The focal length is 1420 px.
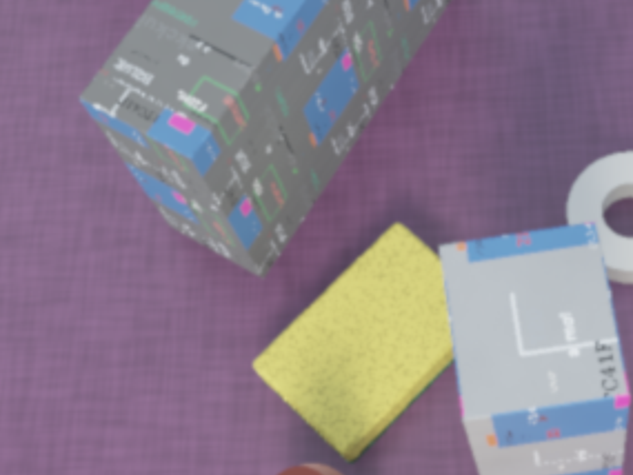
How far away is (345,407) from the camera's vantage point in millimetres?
720

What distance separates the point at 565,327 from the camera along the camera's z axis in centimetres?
53.3

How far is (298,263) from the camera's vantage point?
782 mm

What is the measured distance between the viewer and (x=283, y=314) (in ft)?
2.535
